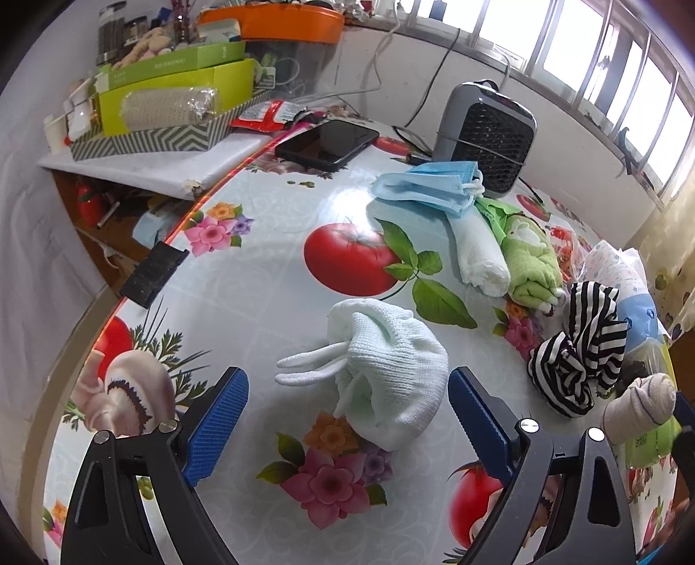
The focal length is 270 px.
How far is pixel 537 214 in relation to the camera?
0.322m

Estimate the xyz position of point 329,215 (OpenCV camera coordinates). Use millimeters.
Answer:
(-13, -62, 202)

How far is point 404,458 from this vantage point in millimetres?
110

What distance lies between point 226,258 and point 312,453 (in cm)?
12.6

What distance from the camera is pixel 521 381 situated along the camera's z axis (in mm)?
145

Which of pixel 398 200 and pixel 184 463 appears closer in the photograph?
pixel 184 463

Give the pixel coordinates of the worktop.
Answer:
(269,278)

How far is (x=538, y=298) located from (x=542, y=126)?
541mm

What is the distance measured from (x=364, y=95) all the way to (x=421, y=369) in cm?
63.6

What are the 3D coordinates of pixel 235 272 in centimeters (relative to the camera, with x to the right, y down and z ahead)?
(-6.9, -1.4, 15.6)

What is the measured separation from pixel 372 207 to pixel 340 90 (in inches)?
19.67

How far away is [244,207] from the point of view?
19.1 cm

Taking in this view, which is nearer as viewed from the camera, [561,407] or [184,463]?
[184,463]

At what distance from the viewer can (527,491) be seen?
0.040 meters

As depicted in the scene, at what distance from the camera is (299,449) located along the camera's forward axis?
0.345 feet

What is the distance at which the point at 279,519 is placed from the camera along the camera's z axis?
8.3cm

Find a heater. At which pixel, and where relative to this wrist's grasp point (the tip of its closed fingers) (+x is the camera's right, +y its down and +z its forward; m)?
(486,134), offset (0.151, -0.207, 0.090)

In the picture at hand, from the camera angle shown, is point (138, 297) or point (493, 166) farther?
point (493, 166)

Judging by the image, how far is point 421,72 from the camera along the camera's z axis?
41.4 cm

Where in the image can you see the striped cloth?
(577, 352)
